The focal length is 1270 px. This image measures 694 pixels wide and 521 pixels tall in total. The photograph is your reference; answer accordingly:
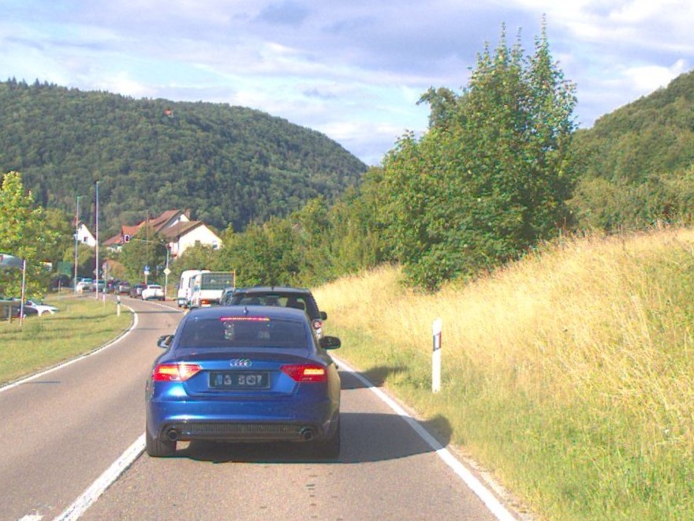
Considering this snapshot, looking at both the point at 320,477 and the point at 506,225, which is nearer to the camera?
the point at 320,477

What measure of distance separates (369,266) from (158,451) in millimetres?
58265

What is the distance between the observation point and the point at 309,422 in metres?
11.0

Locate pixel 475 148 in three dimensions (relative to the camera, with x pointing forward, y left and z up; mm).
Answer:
(39540, -3978, 3304)

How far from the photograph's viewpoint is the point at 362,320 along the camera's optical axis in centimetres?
4358

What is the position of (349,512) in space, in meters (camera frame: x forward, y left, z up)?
(9.01, -0.02, -1.71)

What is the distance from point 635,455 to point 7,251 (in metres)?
64.8

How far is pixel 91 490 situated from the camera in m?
9.81

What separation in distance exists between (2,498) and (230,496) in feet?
5.61

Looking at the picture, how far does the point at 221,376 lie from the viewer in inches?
436

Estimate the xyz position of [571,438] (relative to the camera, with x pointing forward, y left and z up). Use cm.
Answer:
(1213, -214, -162)

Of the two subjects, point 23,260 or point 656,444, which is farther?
point 23,260

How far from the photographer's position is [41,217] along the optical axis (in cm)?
7137

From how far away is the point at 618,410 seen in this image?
544 inches

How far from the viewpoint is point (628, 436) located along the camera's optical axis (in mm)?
12396

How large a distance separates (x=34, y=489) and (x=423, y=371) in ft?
38.7

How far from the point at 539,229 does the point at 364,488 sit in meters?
31.0

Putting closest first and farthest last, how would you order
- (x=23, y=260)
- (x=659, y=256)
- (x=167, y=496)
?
(x=167, y=496) < (x=659, y=256) < (x=23, y=260)

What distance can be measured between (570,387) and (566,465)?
5.12 metres

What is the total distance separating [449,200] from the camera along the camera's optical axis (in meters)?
42.2

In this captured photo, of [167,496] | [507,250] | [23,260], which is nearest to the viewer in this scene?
[167,496]

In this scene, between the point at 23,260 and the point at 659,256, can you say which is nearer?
the point at 659,256

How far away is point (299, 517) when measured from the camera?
8699 millimetres
